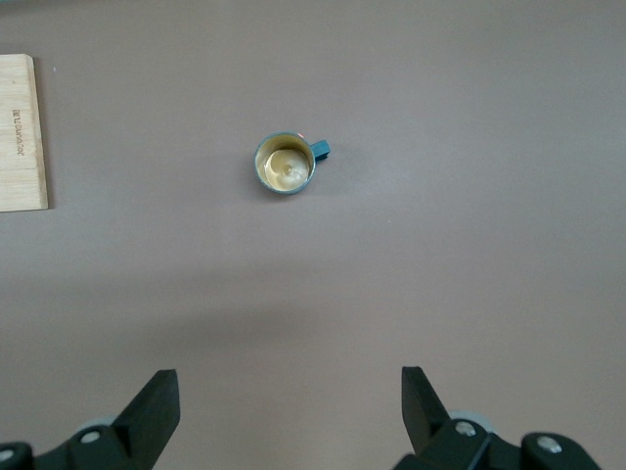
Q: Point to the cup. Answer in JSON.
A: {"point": [286, 164]}
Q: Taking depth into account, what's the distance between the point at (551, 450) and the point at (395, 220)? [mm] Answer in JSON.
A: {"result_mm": 528}
